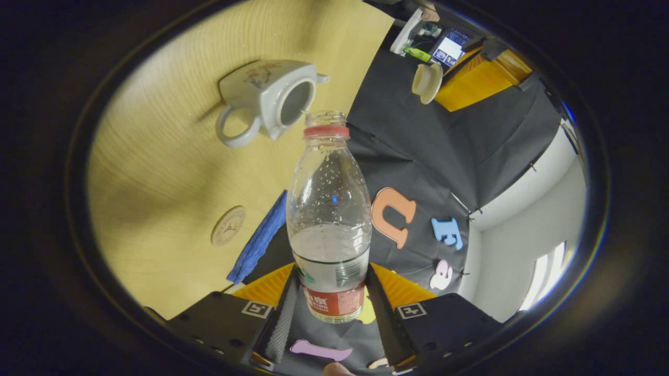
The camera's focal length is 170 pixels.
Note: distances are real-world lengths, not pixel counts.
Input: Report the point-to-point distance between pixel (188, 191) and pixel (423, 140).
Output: 95.6 cm
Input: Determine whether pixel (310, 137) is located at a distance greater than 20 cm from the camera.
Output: no
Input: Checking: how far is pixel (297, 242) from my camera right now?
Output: 11.2 cm
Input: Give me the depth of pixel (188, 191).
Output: 15.0 cm
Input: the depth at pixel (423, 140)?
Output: 75.3 cm
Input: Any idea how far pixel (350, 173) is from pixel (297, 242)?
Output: 6.2 cm
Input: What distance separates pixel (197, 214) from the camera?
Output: 18.5 cm
